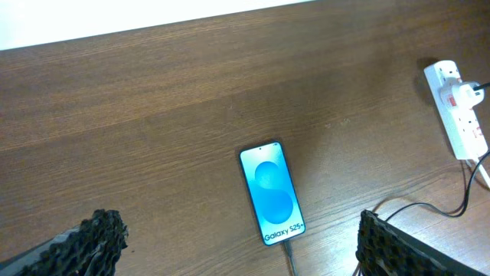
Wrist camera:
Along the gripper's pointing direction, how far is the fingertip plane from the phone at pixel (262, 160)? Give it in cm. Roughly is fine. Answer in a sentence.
Ignoring sideways offset, the phone at pixel (262, 160) is ahead of the fingertips along the gripper's axis by 29 centimeters.
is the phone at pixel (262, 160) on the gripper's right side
Yes
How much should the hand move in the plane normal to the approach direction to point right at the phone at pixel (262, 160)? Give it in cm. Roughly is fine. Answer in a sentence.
The alignment correction needed for the phone at pixel (262, 160) in the gripper frame is 3 centimeters to the right and 14 centimeters down.
